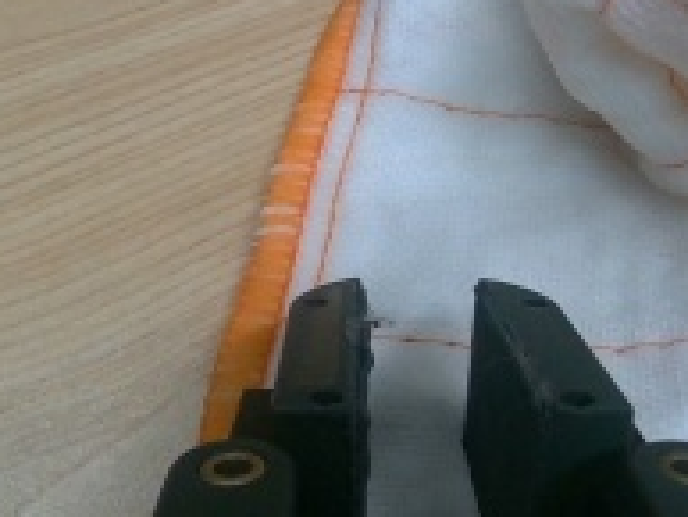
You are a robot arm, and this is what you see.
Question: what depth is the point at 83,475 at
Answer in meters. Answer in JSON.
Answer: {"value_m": 0.106}

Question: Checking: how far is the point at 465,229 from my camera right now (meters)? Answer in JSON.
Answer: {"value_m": 0.127}

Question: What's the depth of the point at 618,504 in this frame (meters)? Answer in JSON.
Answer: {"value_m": 0.068}

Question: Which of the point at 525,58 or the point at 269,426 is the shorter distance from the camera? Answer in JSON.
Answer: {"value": "point at 269,426"}

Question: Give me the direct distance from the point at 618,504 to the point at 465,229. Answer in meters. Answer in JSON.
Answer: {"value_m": 0.065}

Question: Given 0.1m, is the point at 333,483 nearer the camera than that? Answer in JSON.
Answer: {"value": true}

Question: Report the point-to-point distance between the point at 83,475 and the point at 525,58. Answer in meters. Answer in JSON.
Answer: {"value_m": 0.105}

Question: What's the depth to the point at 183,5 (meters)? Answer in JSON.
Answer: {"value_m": 0.155}

